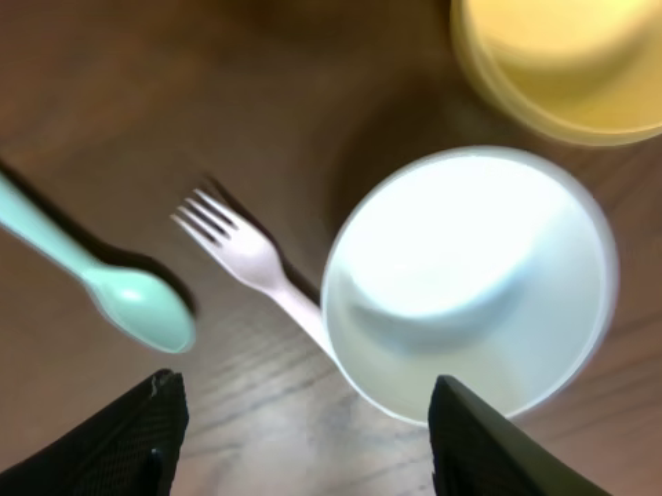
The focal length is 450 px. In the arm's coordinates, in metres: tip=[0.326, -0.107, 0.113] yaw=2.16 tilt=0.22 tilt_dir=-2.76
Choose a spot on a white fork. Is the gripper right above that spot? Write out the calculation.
White fork: at (231, 239)
Going straight down, the gripper lands at: (291, 262)
Error right in the image ≈ -0.029 m
Error up in the image ≈ 0.013 m
Image right, in the arm's axes = (cos(yaw), sin(yaw)) = (cos(2.16), sin(2.16)) = (-0.556, 0.831)
Image up, in the arm's axes = (-sin(yaw), cos(yaw)) = (-0.831, -0.556)
Move = error right × image right + error up × image up = -0.029 × (-0.556, 0.831) + 0.013 × (-0.831, -0.556) = (0.005, -0.031) m
Goal = tip + move = (0.326, -0.107) + (0.005, -0.031) = (0.331, -0.138) m
Length of the move = √(0.005² + (-0.031)²) = 0.031 m
Lined up (within 0.02 m)? 0.031 ≥ 0.02, so no
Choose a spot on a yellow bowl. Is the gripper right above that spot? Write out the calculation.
Yellow bowl: at (602, 70)
Going straight down, the gripper lands at: (291, 262)
Error right in the image ≈ 0.141 m
Error up in the image ≈ 0.090 m
Image right, in the arm's axes = (cos(yaw), sin(yaw)) = (cos(2.16), sin(2.16)) = (-0.556, 0.831)
Image up, in the arm's axes = (-sin(yaw), cos(yaw)) = (-0.831, -0.556)
Move = error right × image right + error up × image up = 0.141 × (-0.556, 0.831) + 0.090 × (-0.831, -0.556) = (-0.153, 0.067) m
Goal = tip + move = (0.326, -0.107) + (-0.153, 0.067) = (0.173, -0.040) m
Length of the move = √((-0.153)² + 0.067²) = 0.167 m
Lined up (within 0.02 m)? 0.167 ≥ 0.02, so no
